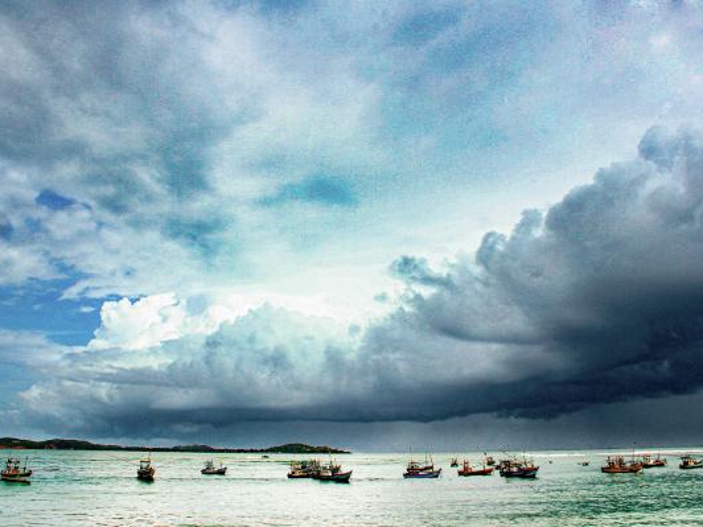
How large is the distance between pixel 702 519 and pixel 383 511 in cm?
3448

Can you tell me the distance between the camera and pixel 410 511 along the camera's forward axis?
71397 mm

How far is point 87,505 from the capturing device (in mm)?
76985

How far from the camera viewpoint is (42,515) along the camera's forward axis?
6461 centimetres

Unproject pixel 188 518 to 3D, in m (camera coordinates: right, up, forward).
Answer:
(-17.82, -27.70, 63.79)

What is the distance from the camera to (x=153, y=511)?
2738 inches

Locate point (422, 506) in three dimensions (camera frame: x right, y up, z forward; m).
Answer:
(9.32, -31.95, 77.55)

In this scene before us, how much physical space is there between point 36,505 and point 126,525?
85.0 feet

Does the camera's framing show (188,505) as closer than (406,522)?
No

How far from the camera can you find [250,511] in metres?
72.1

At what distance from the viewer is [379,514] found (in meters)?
69.1

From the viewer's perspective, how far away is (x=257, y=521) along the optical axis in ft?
208

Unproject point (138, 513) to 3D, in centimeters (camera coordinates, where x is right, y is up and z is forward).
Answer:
(-2480, -2887, 6784)

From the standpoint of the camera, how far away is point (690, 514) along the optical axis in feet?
216

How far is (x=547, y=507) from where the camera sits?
74.2m

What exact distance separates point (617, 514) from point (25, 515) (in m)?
66.0

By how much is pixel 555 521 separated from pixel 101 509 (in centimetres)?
5317

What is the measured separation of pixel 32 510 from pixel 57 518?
31.4 feet

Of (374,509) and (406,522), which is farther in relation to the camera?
(374,509)

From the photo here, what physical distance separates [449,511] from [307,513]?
1719cm
